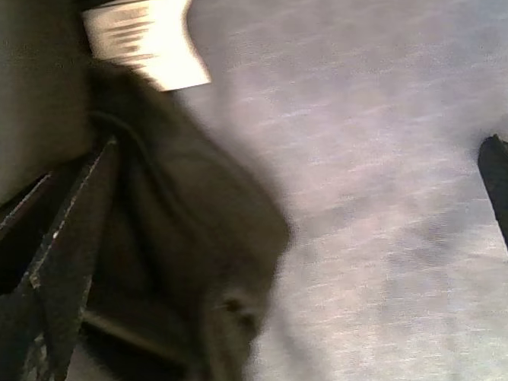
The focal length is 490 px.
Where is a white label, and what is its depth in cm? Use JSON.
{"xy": [149, 32], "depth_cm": 12.1}
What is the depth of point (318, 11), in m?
0.120
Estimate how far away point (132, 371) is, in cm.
13.2
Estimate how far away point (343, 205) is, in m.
0.139
